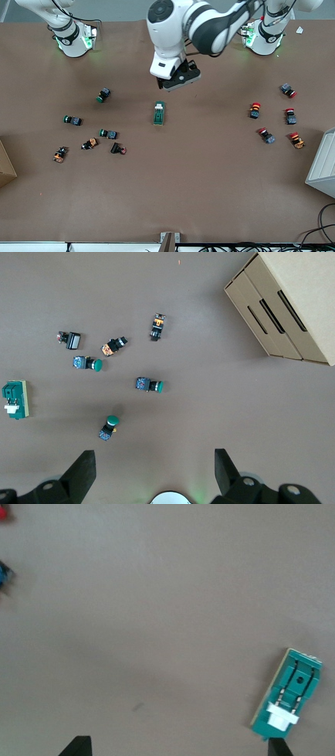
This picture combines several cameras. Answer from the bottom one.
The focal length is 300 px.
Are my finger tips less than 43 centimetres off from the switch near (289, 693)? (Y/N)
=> Y
